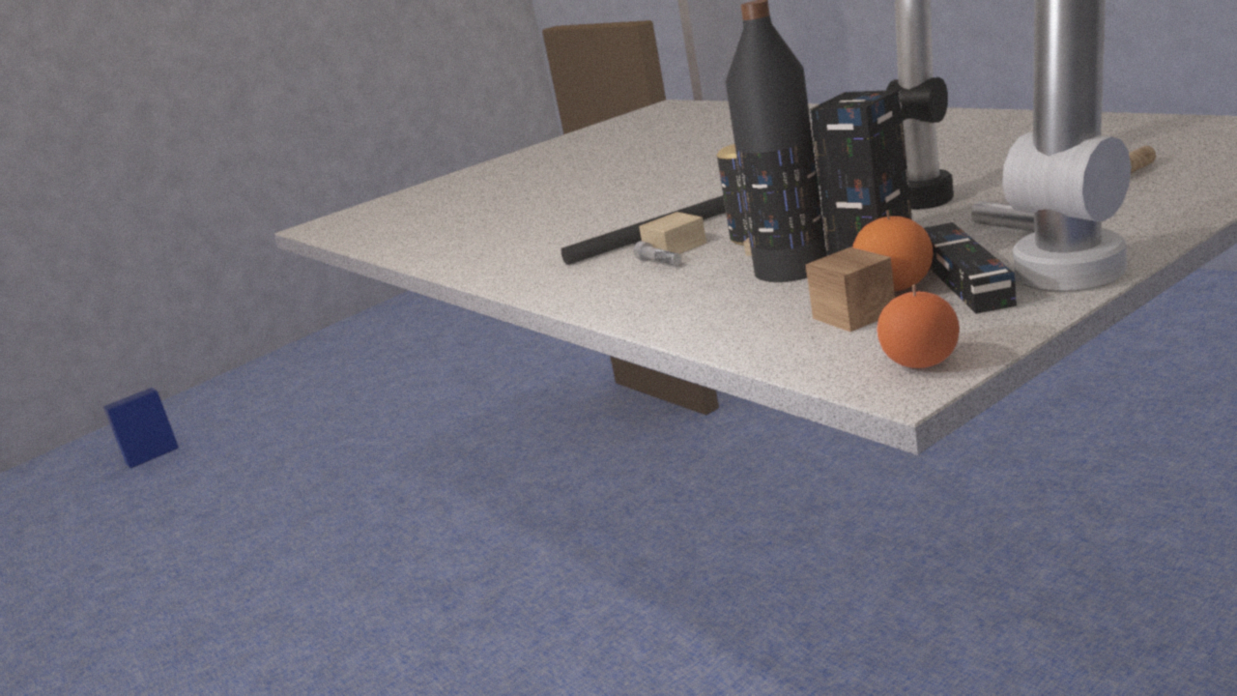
<question>How much distance lies between the bottle at pixel column 774, row 151 and the cube at pixel column 849, row 288, point to point? (in m)</question>
<answer>0.21 m</answer>
<question>Between the cube at pixel column 849, row 288 and the block at pixel column 675, row 232, which is further from where the shot was taken?</question>
<answer>the block</answer>
<question>Estimate the real-world distance between the box at pixel column 970, row 270 and the surface at column 760, row 263. (in m)</question>
<answer>0.26 m</answer>
<question>For this image, is the camera closer to the surface at column 1118, row 40 or not, when compared with the bottle at pixel column 774, row 151? Reply YES or NO.</question>
<answer>NO</answer>
